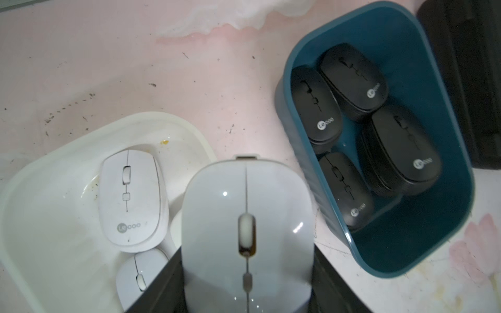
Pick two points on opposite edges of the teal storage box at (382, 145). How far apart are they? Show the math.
Physical size ≈ 24.3 cm
Opposite edges: (329, 23), (429, 253)
Size in the image = √((429 - 329)² + (253 - 23)²) = 251 px
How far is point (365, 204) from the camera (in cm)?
20.6
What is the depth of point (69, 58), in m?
0.183
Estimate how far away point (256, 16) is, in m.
0.213
